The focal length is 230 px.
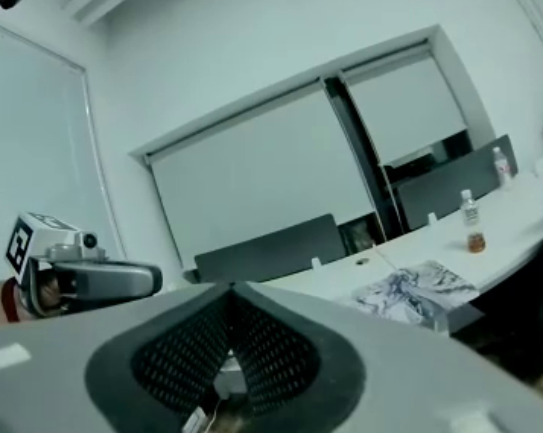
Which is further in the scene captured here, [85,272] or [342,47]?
[342,47]

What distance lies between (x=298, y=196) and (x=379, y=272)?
24.01 inches

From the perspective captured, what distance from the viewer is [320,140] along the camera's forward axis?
1.28 meters

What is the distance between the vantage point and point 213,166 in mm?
1357

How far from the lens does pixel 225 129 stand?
51.95 inches

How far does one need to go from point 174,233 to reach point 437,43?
2.12 metres

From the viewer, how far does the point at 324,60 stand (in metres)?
1.07

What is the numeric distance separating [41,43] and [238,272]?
170.0 centimetres

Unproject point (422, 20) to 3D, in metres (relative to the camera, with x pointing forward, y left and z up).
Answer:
(0.966, -0.964, 1.105)

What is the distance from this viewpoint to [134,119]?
1214 mm

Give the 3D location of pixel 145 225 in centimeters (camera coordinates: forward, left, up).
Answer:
(125.8, 74.6, -7.6)

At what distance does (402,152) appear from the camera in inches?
50.91

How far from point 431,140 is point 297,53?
3.203 feet

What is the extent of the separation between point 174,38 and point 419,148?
67.77 inches

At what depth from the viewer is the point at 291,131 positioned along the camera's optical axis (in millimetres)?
1286

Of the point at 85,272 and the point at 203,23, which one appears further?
the point at 203,23

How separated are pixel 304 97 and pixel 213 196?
2.697ft

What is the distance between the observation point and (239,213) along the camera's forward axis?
4.534 ft

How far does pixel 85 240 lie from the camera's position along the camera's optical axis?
0.677ft

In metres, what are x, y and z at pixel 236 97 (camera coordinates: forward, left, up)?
(1.146, 0.184, 0.653)
